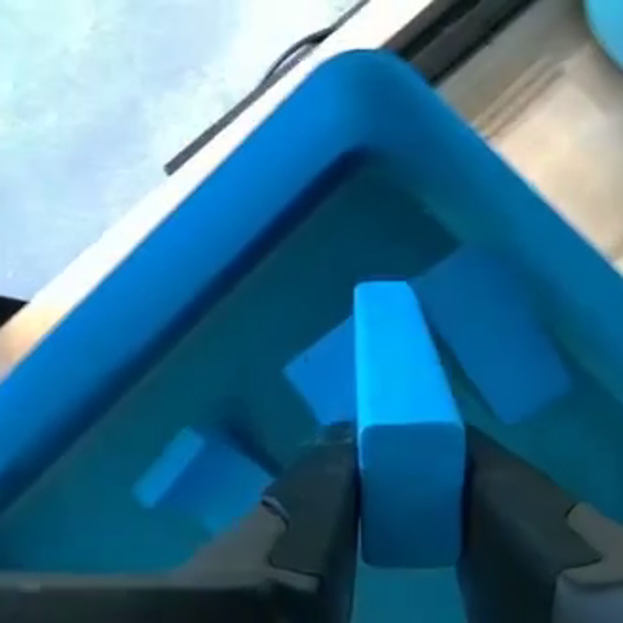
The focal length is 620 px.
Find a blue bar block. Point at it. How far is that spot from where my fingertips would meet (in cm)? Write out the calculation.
Where the fingertips would meet: at (407, 455), depth ≈ 11.0 cm
Blue bar block: at (204, 481), depth ≈ 22.0 cm
Forward = object depth - fingertip depth = 22.0 - 11.0 = 11.0 cm
Right of the fingertips ≈ -6.2 cm
Down from the fingertips ≈ 2.9 cm
Straight-line distance = √(forward² + right² + down²) = √(11.0² + (-6.2)² + 2.9²) = 13.0 cm
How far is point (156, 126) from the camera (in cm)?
114.4
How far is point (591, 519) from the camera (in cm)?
7.1
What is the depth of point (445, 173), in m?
0.21
